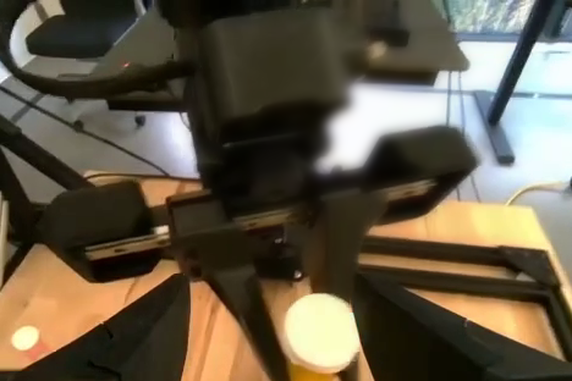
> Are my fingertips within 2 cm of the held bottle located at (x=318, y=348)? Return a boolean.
False
